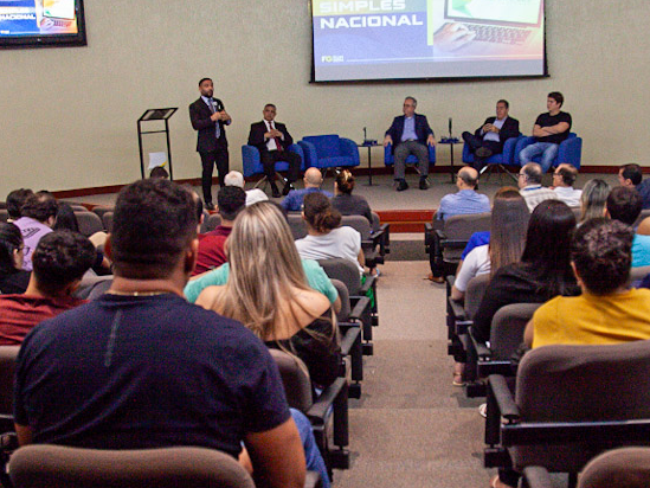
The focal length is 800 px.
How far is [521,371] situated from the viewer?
2.22 metres

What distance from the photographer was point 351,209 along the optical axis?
6.66 metres

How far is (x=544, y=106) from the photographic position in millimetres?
11475

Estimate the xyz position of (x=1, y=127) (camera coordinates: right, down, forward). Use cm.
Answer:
(-431, -155, 1095)

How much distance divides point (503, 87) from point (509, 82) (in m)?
0.10

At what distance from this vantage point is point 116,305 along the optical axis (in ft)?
5.56

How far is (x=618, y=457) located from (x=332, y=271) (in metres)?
2.89

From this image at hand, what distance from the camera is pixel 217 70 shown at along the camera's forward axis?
11.6m

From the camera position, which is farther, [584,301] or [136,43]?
[136,43]

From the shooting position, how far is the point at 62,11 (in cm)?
1093

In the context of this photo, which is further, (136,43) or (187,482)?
(136,43)

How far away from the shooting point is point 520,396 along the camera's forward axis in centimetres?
227

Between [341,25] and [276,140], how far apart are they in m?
2.10

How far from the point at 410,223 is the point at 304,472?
7162 millimetres

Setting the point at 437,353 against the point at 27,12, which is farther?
the point at 27,12

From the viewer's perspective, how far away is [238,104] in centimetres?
1176

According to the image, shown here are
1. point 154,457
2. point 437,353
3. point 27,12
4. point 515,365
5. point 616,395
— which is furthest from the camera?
point 27,12

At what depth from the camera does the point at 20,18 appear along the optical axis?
10769 millimetres

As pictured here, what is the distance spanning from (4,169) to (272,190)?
364 centimetres

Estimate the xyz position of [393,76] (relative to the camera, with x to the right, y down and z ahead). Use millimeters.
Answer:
(988, -2386, 11486)

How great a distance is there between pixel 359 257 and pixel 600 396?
2.72 m

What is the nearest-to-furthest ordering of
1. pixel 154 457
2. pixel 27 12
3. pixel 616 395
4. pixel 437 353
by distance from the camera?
pixel 154 457 → pixel 616 395 → pixel 437 353 → pixel 27 12

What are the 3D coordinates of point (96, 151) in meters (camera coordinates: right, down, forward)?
(-3.20, -1.30, 11.44)
